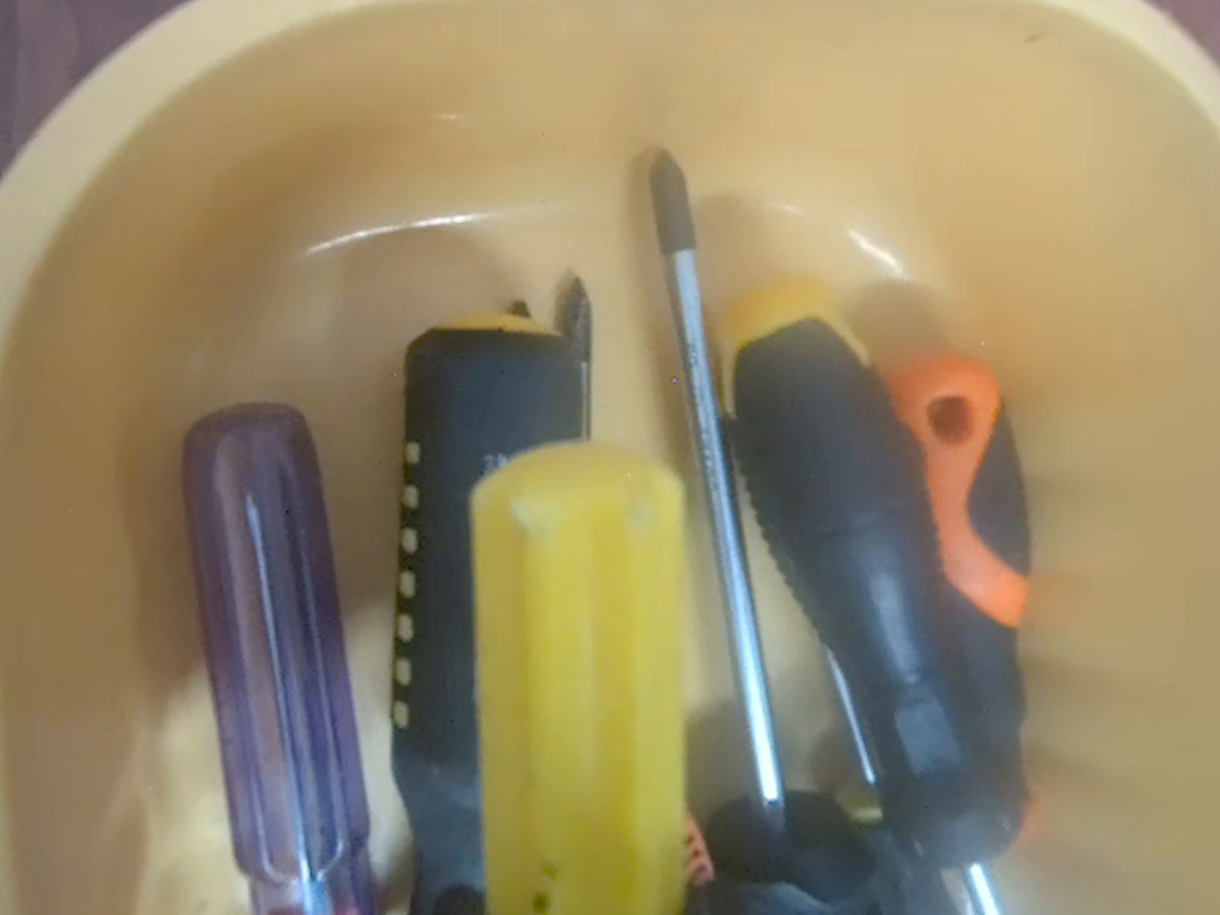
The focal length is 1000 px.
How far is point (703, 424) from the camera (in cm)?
16.6
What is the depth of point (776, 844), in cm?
16.1
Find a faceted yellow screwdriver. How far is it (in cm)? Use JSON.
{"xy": [550, 703], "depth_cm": 6.6}
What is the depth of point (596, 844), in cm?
6.6
